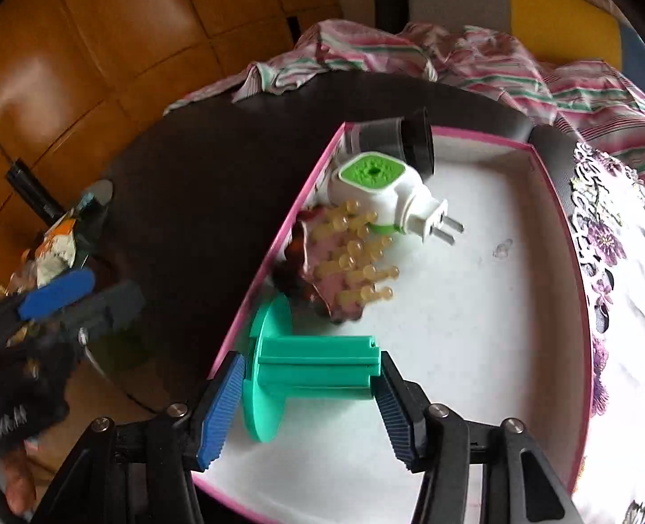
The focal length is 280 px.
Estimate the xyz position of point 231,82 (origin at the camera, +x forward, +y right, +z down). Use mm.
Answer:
(601, -235, -493)

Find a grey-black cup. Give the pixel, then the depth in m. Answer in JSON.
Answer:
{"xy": [398, 145], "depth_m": 0.194}

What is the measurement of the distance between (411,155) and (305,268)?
139 mm

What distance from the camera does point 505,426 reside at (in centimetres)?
6.1

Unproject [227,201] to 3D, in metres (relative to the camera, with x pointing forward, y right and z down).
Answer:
(0.263, -0.096, -0.062)

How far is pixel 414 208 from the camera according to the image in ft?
0.50

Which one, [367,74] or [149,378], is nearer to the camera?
[149,378]

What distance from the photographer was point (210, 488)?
0.288 ft

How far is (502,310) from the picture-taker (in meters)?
0.14

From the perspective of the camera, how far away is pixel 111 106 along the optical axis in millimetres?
560

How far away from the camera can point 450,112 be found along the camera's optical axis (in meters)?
0.30

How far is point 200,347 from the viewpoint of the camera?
0.17 metres

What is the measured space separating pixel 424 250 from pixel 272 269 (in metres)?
0.10

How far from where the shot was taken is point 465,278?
0.508 feet

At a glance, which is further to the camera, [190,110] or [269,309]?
[190,110]

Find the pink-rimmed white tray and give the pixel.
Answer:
[581,328]

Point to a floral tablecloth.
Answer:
(617,257)

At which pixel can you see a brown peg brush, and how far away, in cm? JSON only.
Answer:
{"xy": [340, 266], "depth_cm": 12.3}

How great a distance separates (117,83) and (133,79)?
0.179 ft

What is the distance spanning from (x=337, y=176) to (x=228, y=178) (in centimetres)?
16.9

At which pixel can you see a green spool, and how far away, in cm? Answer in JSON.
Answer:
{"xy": [313, 364], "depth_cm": 10.8}
